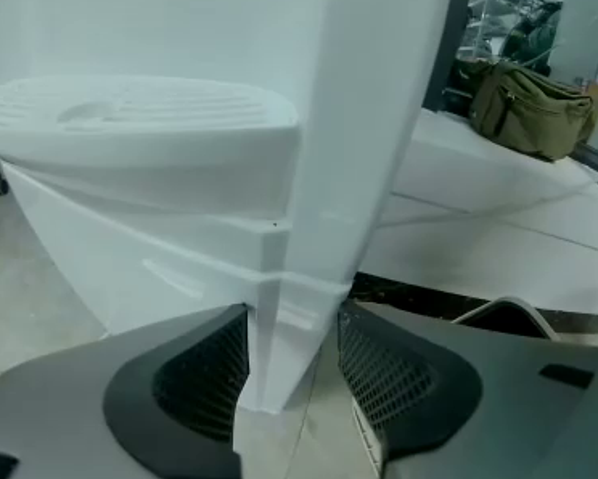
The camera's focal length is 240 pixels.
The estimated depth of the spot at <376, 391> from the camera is 0.093 metres.
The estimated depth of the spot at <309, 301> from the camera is 0.111 metres.
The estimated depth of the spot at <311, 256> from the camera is 0.097 metres.
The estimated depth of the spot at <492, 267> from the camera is 0.425 metres.
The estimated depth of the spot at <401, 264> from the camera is 0.467 metres.
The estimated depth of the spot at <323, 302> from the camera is 0.110 metres.
